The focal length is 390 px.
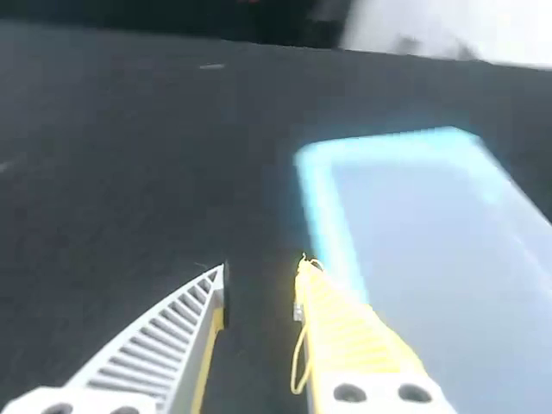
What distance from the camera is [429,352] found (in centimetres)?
20.9

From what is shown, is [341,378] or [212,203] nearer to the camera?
[341,378]

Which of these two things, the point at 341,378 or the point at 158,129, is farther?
the point at 158,129

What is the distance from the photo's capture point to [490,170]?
30.7 centimetres

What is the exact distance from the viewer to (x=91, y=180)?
26.7 cm

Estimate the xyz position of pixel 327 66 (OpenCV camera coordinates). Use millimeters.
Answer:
(60, -134, 389)

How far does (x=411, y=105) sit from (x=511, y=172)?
10.0cm

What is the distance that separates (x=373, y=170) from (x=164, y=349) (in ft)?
0.78

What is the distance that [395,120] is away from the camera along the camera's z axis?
1.115 feet

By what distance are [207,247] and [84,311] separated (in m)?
0.07

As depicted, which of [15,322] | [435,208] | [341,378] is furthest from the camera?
[435,208]

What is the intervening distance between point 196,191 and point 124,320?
0.10m

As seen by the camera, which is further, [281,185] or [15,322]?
[281,185]

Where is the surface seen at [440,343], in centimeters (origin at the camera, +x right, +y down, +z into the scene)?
(9.4, 7.6, 21.2)

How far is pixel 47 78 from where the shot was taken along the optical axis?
0.34m

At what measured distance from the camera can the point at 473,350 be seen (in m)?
0.21

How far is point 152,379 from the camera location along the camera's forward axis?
0.276 feet

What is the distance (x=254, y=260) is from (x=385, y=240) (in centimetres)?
8.7

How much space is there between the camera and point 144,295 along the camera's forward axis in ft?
0.71

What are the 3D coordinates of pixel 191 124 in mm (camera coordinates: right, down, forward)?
(-60, -62, 314)

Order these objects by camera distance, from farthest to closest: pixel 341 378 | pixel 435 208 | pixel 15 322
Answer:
pixel 435 208 → pixel 15 322 → pixel 341 378

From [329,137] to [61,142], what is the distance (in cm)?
20.4

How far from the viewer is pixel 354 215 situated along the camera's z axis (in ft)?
0.88
